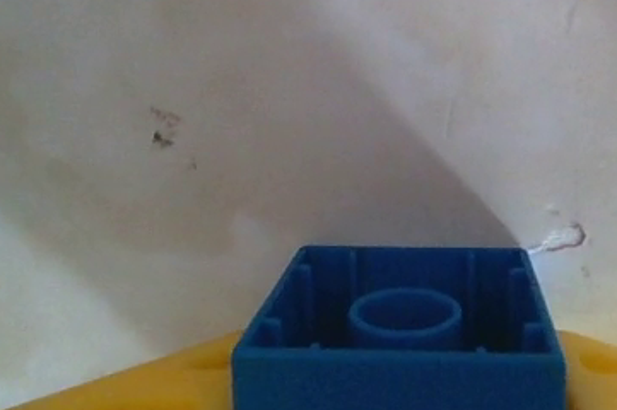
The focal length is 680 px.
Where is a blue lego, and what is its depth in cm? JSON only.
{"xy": [402, 371], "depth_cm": 6.5}
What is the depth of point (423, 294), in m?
0.08
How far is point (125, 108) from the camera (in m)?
0.09
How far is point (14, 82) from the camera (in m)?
0.10
